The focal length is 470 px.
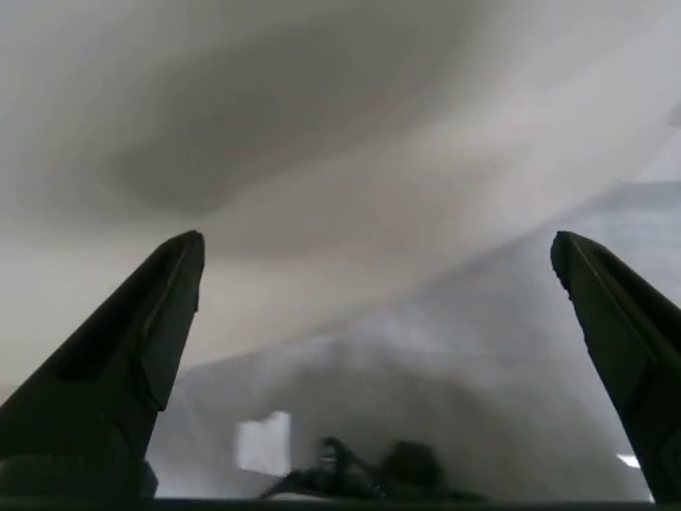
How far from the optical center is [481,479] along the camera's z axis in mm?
673

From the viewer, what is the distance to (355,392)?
0.760 metres

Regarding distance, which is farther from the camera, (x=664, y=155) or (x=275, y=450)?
(x=275, y=450)

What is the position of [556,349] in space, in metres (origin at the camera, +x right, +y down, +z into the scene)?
(0.304, 0.133, 0.646)

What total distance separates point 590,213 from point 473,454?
38.8 cm

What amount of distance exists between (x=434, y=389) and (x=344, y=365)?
154 mm

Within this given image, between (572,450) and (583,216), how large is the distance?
324 millimetres

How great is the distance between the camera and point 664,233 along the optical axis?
609 millimetres

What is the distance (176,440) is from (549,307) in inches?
28.31

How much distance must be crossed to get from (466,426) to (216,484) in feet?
1.558

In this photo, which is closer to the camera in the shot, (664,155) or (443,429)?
(664,155)

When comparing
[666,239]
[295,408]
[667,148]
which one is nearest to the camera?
[667,148]

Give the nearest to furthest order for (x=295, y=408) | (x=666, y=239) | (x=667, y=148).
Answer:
(x=667, y=148), (x=666, y=239), (x=295, y=408)

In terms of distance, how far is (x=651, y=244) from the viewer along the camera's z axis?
61.3cm

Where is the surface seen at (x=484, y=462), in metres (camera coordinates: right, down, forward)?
(0.211, 0.302, 0.673)

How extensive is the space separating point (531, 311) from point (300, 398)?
405mm

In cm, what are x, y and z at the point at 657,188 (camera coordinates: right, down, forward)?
(43.1, -9.2, 62.0)

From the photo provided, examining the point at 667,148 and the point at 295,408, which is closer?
the point at 667,148

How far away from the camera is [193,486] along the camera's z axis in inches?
34.29

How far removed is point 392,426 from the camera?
73.1 cm

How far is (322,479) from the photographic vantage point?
53.5 centimetres

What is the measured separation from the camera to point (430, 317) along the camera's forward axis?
0.721 meters

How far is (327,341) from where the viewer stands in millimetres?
784
